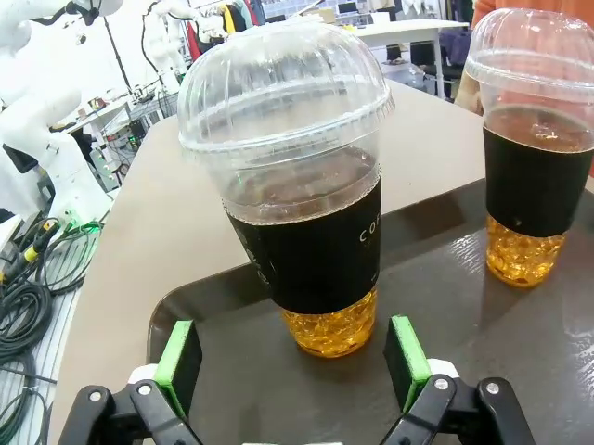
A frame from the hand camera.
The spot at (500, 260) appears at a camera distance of 20.3 centimetres.
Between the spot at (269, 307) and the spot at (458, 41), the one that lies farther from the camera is the spot at (458, 41).
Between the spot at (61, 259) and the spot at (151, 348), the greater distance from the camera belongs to the spot at (61, 259).
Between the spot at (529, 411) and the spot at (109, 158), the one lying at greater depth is the spot at (109, 158).
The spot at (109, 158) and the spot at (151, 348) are 270.4 centimetres apart.
